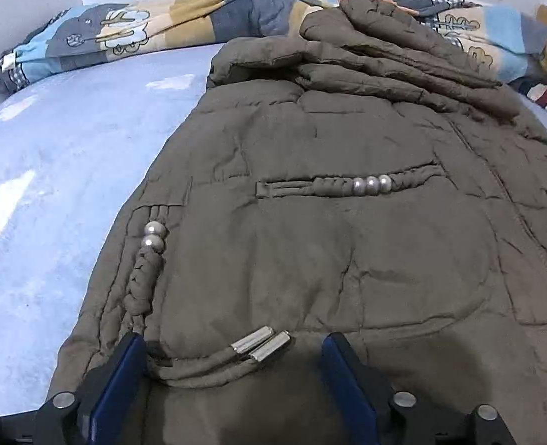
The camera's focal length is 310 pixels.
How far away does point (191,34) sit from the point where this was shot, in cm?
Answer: It's 58.9 centimetres away.
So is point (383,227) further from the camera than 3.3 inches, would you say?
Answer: yes
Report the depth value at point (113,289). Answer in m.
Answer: Around 0.119 metres.
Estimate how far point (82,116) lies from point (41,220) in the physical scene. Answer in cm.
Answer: It's about 22.1 centimetres.
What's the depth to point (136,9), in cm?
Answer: Estimated at 62.6 centimetres.
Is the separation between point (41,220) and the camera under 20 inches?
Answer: yes
